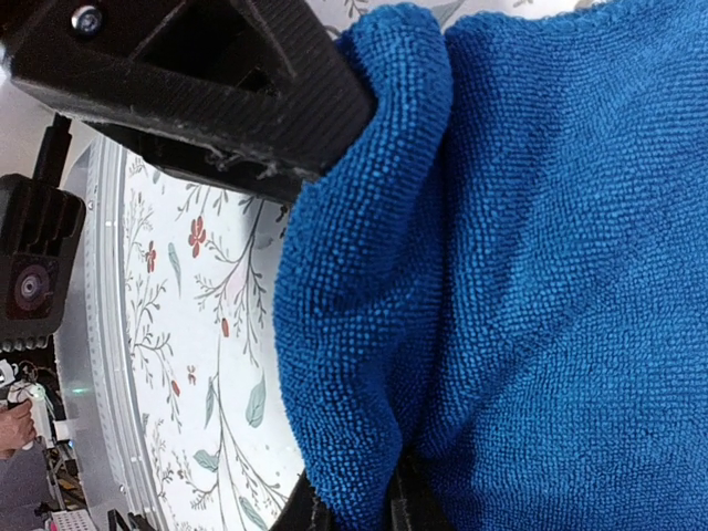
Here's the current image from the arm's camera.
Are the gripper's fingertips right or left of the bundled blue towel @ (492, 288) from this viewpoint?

Left.

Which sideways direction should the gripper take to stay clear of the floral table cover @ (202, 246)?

Right.

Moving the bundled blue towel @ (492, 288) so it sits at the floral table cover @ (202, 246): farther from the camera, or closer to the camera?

Farther.

